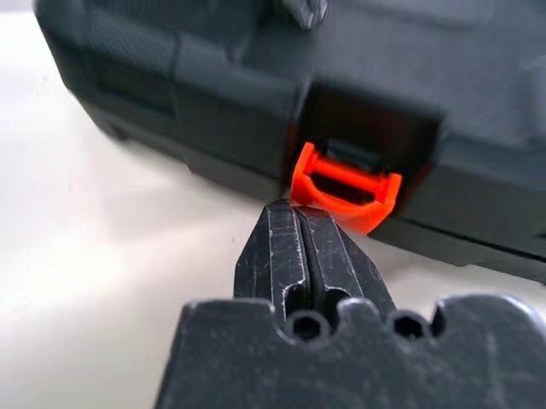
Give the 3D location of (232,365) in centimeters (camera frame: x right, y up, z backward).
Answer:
(-0.5, -2.1, -4.4)

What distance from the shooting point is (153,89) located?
9.9 centimetres

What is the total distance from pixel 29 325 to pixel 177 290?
0.161 feet

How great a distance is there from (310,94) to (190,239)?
0.236ft

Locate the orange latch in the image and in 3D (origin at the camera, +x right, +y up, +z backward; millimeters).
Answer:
[346, 187], at (21, 4, -94)

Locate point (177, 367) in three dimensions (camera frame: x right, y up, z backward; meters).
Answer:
(-0.012, -0.022, -0.044)

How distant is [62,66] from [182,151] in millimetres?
46

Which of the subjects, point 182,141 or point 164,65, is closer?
point 164,65

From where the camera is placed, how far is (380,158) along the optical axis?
9.0 centimetres

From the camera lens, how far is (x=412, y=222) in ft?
0.328

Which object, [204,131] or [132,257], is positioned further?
[132,257]

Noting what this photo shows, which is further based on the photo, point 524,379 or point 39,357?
point 39,357

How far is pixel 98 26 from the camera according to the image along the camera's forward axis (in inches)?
3.83

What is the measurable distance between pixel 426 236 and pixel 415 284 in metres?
0.024

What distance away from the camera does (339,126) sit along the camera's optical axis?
3.49 inches

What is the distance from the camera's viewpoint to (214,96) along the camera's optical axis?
0.091 metres

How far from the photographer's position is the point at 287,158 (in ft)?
0.321

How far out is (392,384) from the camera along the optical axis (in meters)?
0.041
